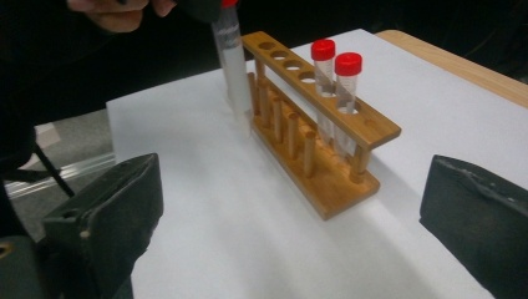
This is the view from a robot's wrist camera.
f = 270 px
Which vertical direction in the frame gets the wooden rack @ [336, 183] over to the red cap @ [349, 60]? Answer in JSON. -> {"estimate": "up"}
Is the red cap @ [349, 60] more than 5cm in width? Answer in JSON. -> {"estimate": false}
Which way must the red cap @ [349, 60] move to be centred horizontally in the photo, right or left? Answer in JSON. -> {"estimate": "left"}
